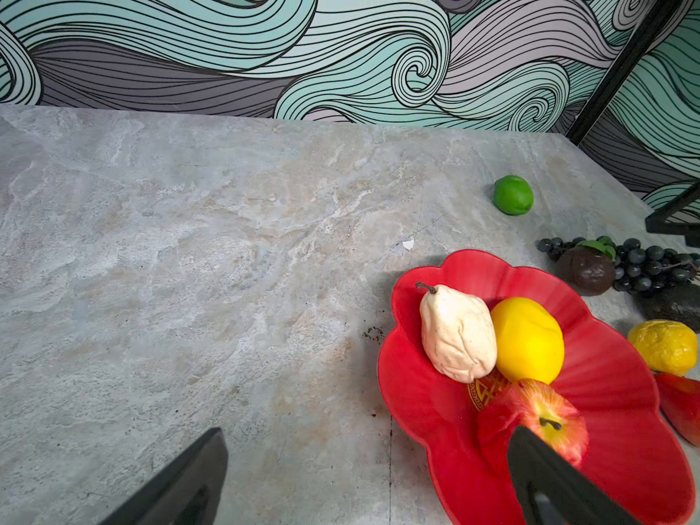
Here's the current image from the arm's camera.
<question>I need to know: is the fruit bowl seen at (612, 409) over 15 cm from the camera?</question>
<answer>yes</answer>
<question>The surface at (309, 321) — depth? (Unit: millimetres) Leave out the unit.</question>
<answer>297</answer>
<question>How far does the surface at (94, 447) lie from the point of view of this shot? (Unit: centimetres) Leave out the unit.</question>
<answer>21.3</answer>
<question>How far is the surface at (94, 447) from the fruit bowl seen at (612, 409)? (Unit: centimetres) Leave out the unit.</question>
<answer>41.6</answer>
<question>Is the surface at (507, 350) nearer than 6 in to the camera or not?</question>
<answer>no</answer>
